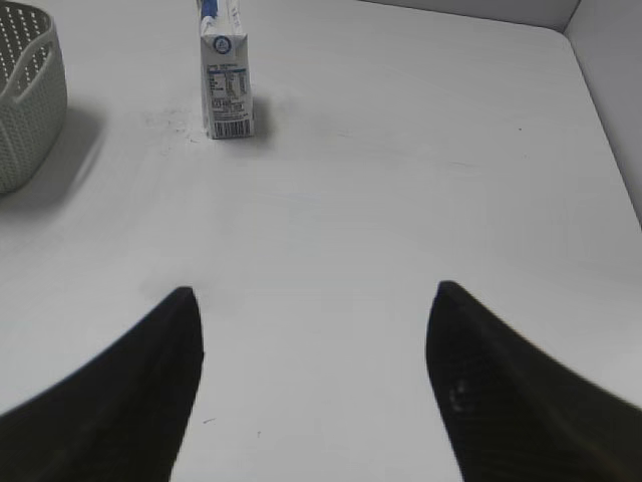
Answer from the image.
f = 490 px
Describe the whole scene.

A mostly empty white tabletop has a printed drink carton standing near the back and part of a light grey basket at the left edge. Two dark gripper fingers reach in from the bottom corners. A few small marks are scattered on the table.

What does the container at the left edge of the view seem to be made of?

Woven-look plastic

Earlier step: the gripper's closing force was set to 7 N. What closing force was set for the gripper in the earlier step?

7 N

Report the depth value at pixel (281, 354). (in centimeters) Digits only.

32.0

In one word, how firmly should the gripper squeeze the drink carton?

Gently

Give the depth of the carton near (226, 84) relative to the camera. (in centimeters) Digits only.

41.0

